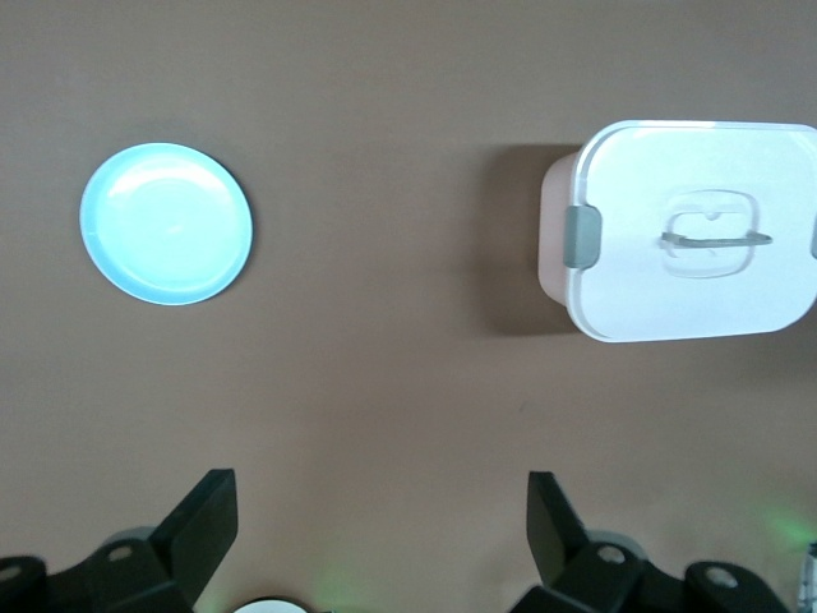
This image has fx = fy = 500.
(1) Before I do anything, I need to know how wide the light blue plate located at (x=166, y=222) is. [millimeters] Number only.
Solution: 185
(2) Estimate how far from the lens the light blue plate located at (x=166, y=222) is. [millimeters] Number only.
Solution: 577
